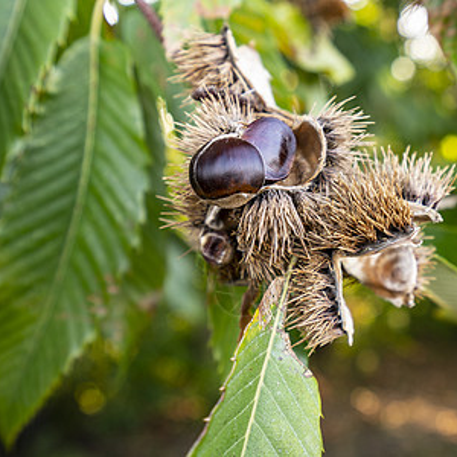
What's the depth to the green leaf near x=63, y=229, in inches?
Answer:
10.9
